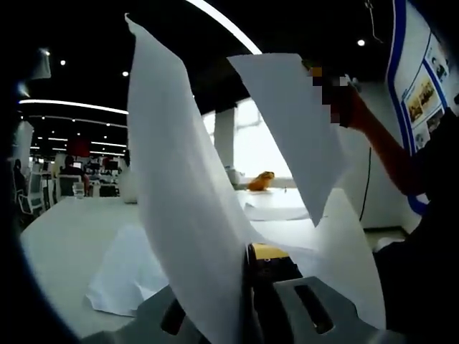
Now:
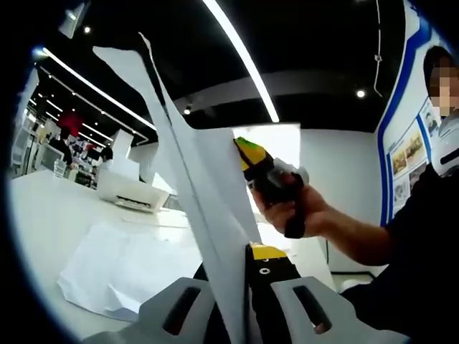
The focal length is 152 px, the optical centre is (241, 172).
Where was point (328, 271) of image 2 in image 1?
[360, 230]
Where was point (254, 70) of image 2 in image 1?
[247, 38]
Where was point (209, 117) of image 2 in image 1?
[215, 94]
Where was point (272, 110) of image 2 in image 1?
hidden
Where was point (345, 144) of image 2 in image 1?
hidden
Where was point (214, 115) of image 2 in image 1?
[219, 91]
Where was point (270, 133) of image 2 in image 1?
hidden
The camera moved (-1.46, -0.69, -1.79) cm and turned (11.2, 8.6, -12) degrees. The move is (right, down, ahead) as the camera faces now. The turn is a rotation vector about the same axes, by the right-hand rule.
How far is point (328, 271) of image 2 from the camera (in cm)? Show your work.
Same point in image 1: (360, 230)
Lens distortion: too large to triangulate
Estimated depth ≈ 26.7 cm
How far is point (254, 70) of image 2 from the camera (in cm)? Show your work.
Same point in image 1: (247, 38)
Lens distortion: too large to triangulate
Estimated depth ≈ 159.4 cm
